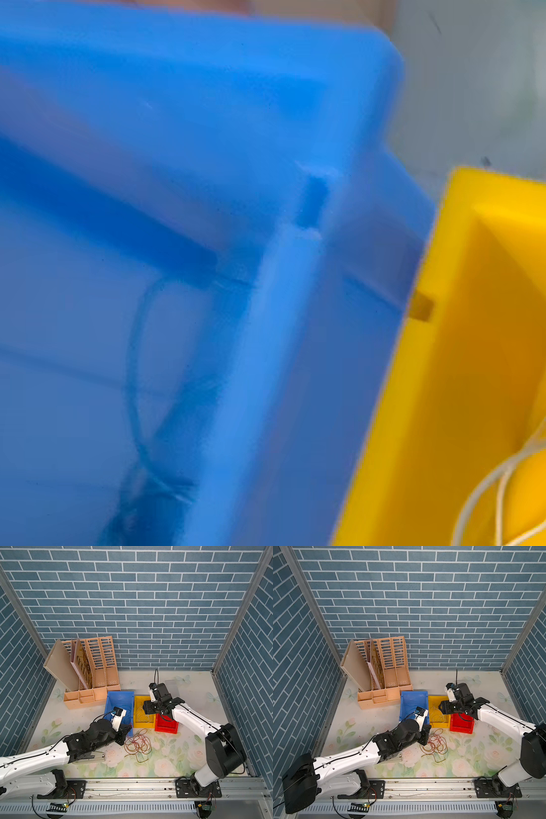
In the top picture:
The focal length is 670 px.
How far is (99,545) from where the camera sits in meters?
0.292

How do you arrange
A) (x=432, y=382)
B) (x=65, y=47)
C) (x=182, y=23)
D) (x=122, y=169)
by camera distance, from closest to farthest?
(x=432, y=382), (x=182, y=23), (x=65, y=47), (x=122, y=169)

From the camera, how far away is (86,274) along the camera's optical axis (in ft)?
0.909

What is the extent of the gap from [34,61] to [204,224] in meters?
0.083

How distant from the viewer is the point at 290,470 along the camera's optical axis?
0.149 metres

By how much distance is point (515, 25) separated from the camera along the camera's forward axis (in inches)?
10.73

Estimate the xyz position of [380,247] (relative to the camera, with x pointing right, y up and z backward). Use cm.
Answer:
(2.4, 0.6, -15.9)

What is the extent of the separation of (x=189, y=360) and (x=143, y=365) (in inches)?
0.79

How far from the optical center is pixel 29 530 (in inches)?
10.76

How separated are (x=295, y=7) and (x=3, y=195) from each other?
0.106m

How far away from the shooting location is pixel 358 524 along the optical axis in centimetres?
15.6

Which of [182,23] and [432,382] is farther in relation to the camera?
[182,23]

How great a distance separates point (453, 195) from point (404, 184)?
0.013 m

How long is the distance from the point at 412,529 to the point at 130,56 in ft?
0.414

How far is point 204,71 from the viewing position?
0.181 meters

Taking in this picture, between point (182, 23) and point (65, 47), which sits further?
point (65, 47)

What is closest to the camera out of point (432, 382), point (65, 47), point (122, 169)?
point (432, 382)

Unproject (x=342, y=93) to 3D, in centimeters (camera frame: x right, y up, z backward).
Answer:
(1.6, 3.4, -15.3)

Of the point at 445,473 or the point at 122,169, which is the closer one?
the point at 445,473

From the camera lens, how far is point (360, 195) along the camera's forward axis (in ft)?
0.494

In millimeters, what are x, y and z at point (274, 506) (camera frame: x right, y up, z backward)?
(0, -46, -148)

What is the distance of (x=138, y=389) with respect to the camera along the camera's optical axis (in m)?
0.295

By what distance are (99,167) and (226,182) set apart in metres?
0.045
